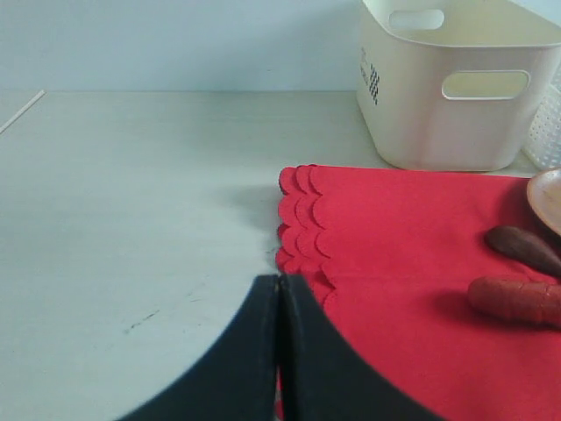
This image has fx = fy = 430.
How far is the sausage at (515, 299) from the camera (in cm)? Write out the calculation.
True size ≈ 2.9 cm
Edge pixels: (512, 321), (518, 280)
Size in the image = sqrt((518 - 512)^2 + (321 - 280)^2) = 41 px
Distance from the camera = focal length * true size / size in the image = 430 * 2.9 / 41 = 30.4 cm
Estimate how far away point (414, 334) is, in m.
0.303
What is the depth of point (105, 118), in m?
0.595
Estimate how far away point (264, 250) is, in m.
0.383
